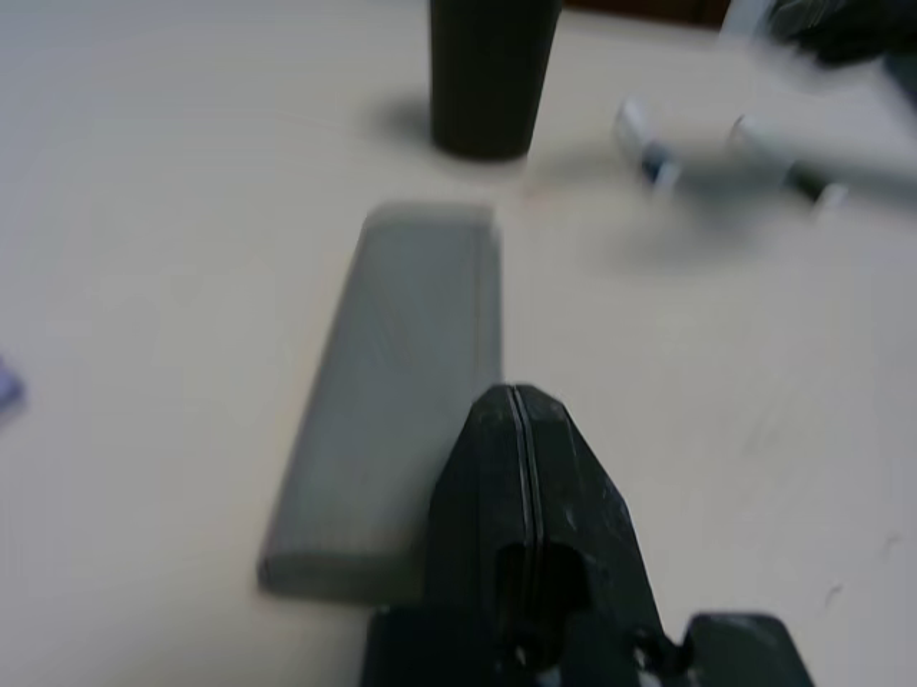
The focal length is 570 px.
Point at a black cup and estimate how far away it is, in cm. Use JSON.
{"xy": [489, 43], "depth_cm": 27.3}
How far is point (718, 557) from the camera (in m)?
0.154
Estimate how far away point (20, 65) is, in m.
0.394
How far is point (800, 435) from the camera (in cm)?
18.6
